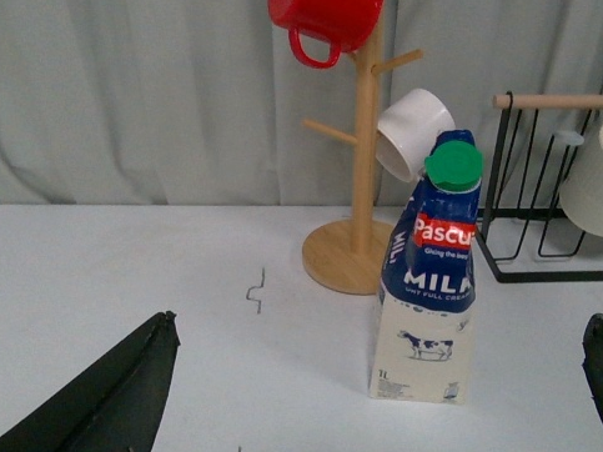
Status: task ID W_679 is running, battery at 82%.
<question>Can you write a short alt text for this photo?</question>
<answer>A milk carton stands on a white table in front of a wooden mug stand and a black wire rack.</answer>
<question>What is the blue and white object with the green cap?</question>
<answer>A milk carton</answer>
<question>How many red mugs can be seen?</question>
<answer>One</answer>
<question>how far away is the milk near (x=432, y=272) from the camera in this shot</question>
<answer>Roughly 0.297 m</answer>
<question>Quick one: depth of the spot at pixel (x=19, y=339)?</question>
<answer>Roughly 0.466 m</answer>
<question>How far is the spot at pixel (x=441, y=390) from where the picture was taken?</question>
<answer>Roughly 0.372 m</answer>
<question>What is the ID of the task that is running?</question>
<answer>The running task's ID is W_679.</answer>
